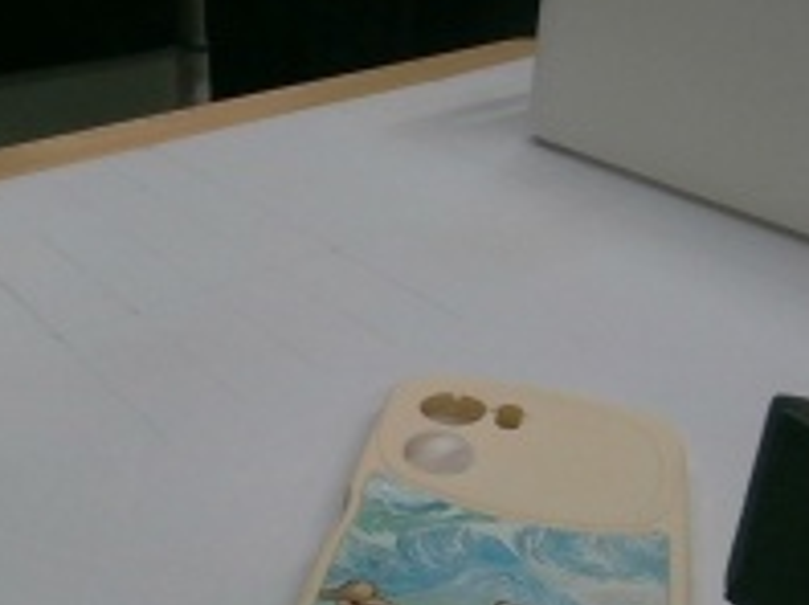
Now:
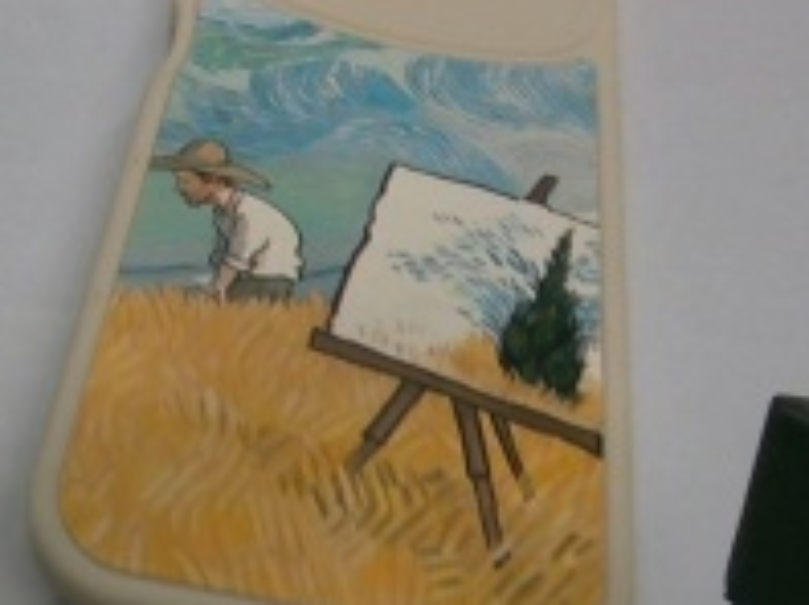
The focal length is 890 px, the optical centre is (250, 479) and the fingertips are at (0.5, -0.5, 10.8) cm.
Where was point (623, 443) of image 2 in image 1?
out of view
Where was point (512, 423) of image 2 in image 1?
out of view
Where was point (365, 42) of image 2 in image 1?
[484, 516]
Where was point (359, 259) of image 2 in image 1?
out of view
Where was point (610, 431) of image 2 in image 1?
out of view
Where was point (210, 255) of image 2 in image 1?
out of view
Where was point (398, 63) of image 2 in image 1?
[508, 531]
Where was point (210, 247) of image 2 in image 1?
out of view
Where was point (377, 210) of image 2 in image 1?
out of view
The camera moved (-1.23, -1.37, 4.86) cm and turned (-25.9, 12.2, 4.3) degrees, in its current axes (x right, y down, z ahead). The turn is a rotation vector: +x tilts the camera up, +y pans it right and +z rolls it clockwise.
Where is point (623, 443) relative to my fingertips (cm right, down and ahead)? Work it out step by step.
Same point in image 1: out of view, so can't triangulate
Depth by eye ~ 12.7 cm
Right of the camera = (x - centre x) * depth / focal length = (623 - 250) * 12.7 / 890 = 5.3 cm
Down from the camera = (y - centre y) * depth / focal length = (443 - 479) * 12.7 / 890 = -0.5 cm
Offset = (right, down, depth) - fingertips = (5.3, -0.5, 12.7) - (0.5, -0.5, 10.8) = (4.8, 0.0, 1.9) cm
Between the fingers? no
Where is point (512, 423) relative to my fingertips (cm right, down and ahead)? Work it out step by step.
Same point in image 1: out of view, so can't triangulate
Depth by eye ~ 12.5 cm
Right of the camera = (x - centre x) * depth / focal length = (512 - 250) * 12.5 / 890 = 3.7 cm
Down from the camera = (y - centre y) * depth / focal length = (423 - 479) * 12.5 / 890 = -0.8 cm
Offset = (right, down, depth) - fingertips = (3.7, -0.8, 12.5) - (0.5, -0.5, 10.8) = (3.2, -0.3, 1.7) cm
Between the fingers? no
